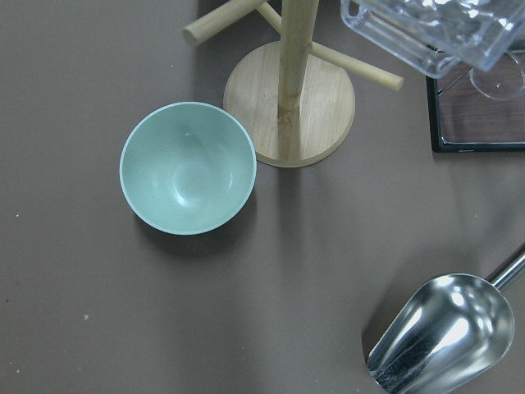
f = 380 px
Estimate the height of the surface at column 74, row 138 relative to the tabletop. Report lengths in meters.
roughly 0.000 meters
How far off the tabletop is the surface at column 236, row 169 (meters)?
roughly 0.025 meters
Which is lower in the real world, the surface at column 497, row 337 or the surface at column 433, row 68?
the surface at column 497, row 337
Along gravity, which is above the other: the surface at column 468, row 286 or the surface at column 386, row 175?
the surface at column 468, row 286
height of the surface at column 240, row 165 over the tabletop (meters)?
roughly 0.034 meters
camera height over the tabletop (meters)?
roughly 0.424 meters
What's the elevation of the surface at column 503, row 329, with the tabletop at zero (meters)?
roughly 0.034 meters
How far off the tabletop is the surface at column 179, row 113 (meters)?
roughly 0.049 meters
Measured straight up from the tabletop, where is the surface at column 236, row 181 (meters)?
roughly 0.023 meters
